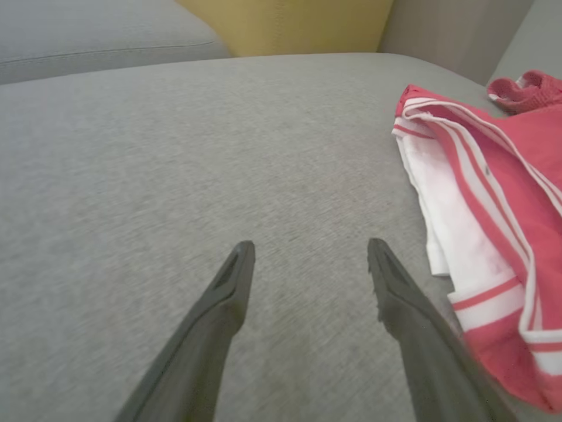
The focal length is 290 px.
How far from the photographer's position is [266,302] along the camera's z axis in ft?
0.391

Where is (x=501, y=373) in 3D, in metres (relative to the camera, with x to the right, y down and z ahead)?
(0.088, 0.065, 0.101)

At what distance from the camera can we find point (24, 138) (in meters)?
0.173

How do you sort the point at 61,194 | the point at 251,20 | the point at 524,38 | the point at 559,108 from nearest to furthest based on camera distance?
1. the point at 61,194
2. the point at 559,108
3. the point at 251,20
4. the point at 524,38

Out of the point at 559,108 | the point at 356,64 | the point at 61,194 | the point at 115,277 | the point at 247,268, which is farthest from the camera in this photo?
the point at 356,64

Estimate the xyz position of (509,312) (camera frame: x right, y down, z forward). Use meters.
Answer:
(0.096, 0.043, 0.108)

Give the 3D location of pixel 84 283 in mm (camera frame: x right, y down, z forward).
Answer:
(-76, 28, 115)

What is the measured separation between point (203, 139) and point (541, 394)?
0.696 ft

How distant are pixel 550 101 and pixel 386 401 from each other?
1.174ft

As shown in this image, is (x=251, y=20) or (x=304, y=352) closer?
(x=304, y=352)

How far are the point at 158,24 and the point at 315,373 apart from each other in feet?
1.776

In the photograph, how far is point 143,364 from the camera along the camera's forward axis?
99mm

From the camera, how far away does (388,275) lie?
8.2cm

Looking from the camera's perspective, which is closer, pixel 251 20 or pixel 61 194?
pixel 61 194

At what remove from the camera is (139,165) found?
165 mm

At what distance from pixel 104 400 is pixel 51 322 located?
0.114 ft

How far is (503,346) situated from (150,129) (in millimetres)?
221

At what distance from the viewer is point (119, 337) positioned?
0.103 m

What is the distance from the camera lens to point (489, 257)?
12.6cm

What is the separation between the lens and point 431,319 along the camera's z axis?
6.6 centimetres

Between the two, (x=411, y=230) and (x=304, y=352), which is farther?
(x=411, y=230)

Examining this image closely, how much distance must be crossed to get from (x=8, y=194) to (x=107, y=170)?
4.3 cm

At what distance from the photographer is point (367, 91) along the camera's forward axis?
0.998 ft
